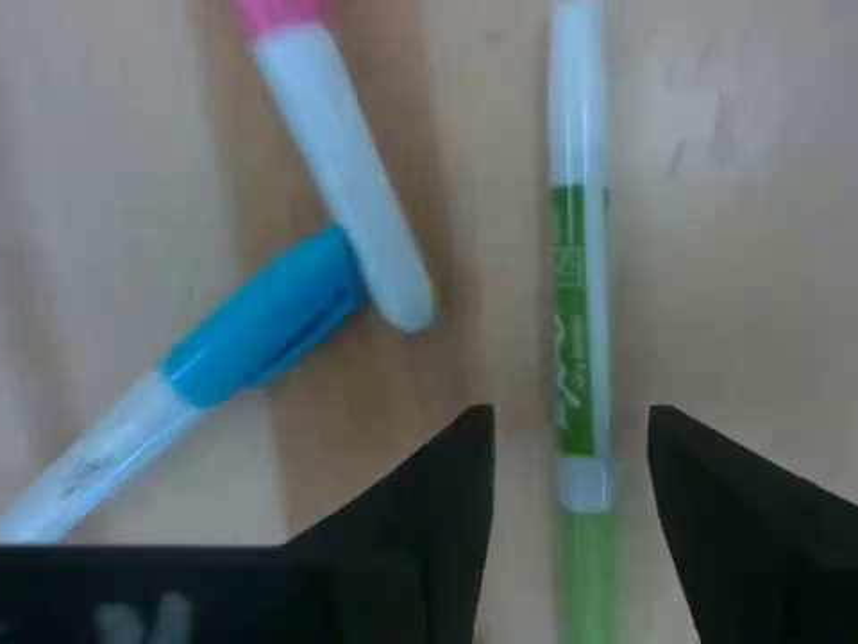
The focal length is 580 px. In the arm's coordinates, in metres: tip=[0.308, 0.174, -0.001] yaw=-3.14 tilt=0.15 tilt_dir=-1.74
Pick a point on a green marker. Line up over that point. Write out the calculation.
Green marker: pixel (572, 269)
Going straight down, the gripper lands at: (574, 423)
Gap right in the picture: about -0.001 m
Gap up in the picture: about 0.029 m
Picture right, in the arm's axes = (cos(yaw), sin(yaw)) = (cos(-3.14), sin(-3.14)) = (-1.000, -0.002)
Picture up, in the arm's axes = (-sin(yaw), cos(yaw)) = (0.002, -1.000)
Move = gap right * picture right + gap up * picture up = -0.001 * (-1.000, -0.002) + 0.029 * (0.002, -1.000) = (0.001, -0.029) m
Goal = tip + move = (0.308, 0.174) + (0.001, -0.029) = (0.309, 0.145) m
Length of the move = sqrt(0.001^2 + (-0.029)^2) = 0.029 m
Lined up already (within 0.02 m)? 0.029 >= 0.02, so no
